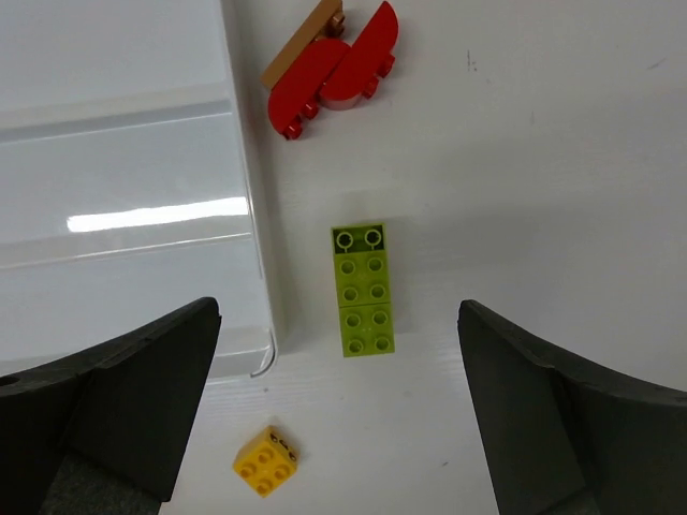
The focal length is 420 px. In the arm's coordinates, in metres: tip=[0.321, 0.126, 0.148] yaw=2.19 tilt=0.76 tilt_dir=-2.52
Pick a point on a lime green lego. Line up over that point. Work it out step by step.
Lime green lego: pixel (361, 267)
Spot straight below the gripper: (344, 269)
Error right in the picture ≈ 0.010 m
Error up in the picture ≈ 0.002 m
Picture right, in the arm's axes = (cos(yaw), sin(yaw)) = (cos(2.19), sin(2.19)) = (-0.580, 0.814)
Picture up, in the arm's axes = (-sin(yaw), cos(yaw)) = (-0.814, -0.580)
Move = error right * picture right + error up * picture up = 0.010 * (-0.580, 0.814) + 0.002 * (-0.814, -0.580) = (-0.007, 0.007) m
Target = tip + move = (0.321, 0.126) + (-0.007, 0.007) = (0.314, 0.133) m
Distance to move = sqrt((-0.007)^2 + 0.007^2) = 0.010 m
Lined up before the move (within 0.02 m)? 0.010 < 0.02, so yes
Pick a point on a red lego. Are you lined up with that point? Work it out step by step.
Red lego: pixel (370, 59)
Spot straight below the gripper: (344, 269)
Error right in the picture ≈ 0.015 m
Error up in the picture ≈ 0.119 m
Picture right, in the arm's axes = (cos(yaw), sin(yaw)) = (cos(2.19), sin(2.19)) = (-0.580, 0.814)
Picture up, in the arm's axes = (-sin(yaw), cos(yaw)) = (-0.814, -0.580)
Move = error right * picture right + error up * picture up = 0.015 * (-0.580, 0.814) + 0.119 * (-0.814, -0.580) = (-0.106, -0.057) m
Target = tip + move = (0.321, 0.126) + (-0.106, -0.057) = (0.215, 0.069) m
Distance to move = sqrt((-0.106)^2 + (-0.057)^2) = 0.120 m
Lined up (within 0.02 m)? 0.120 >= 0.02, so no
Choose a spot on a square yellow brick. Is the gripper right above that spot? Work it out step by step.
Square yellow brick: pixel (265, 461)
Spot straight below the gripper: (344, 269)
Error right in the picture ≈ -0.053 m
Error up in the picture ≈ -0.133 m
Picture right, in the arm's axes = (cos(yaw), sin(yaw)) = (cos(2.19), sin(2.19)) = (-0.580, 0.814)
Picture up, in the arm's axes = (-sin(yaw), cos(yaw)) = (-0.814, -0.580)
Move = error right * picture right + error up * picture up = -0.053 * (-0.580, 0.814) + (-0.133) * (-0.814, -0.580) = (0.139, 0.034) m
Target = tip + move = (0.321, 0.126) + (0.139, 0.034) = (0.460, 0.160) m
Distance to move = sqrt(0.139^2 + 0.034^2) = 0.143 m
Lined up (within 0.02 m)? 0.143 >= 0.02, so no
